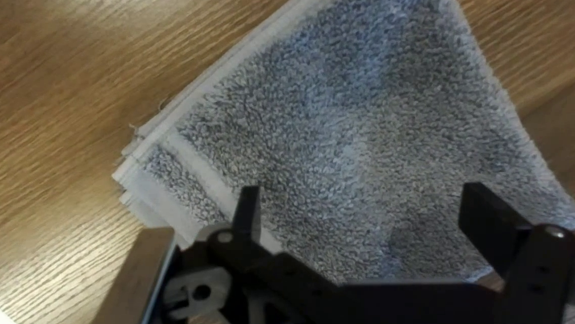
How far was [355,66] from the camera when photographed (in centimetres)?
16.0

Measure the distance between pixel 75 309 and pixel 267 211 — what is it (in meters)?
0.142

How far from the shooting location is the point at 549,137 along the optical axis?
0.186 metres

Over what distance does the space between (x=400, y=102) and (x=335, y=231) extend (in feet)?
0.232

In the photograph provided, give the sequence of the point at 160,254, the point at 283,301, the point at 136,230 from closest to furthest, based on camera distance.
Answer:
the point at 283,301
the point at 160,254
the point at 136,230

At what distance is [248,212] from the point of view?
0.132m

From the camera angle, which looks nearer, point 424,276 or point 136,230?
point 424,276

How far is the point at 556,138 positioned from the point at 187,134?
0.186 meters

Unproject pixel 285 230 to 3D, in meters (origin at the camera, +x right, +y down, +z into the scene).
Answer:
(-0.001, 0.034, 0.187)

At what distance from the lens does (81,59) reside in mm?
177

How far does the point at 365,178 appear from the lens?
0.577 feet

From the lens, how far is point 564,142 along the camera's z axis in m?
0.187

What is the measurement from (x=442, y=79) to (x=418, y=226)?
71 mm

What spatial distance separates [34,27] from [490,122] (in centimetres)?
20.9

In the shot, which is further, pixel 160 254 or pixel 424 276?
pixel 424 276

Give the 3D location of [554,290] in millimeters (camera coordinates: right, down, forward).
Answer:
(60, 29, 82)

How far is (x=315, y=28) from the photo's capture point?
0.154 metres

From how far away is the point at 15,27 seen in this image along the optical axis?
17.2 centimetres

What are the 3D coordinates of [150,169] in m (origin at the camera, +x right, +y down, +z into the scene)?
(-0.067, 0.003, 0.185)

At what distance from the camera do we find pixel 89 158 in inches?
7.66

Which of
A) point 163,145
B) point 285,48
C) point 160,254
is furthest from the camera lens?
point 163,145

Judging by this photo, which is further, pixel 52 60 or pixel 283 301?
pixel 52 60

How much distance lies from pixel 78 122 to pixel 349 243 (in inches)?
5.82
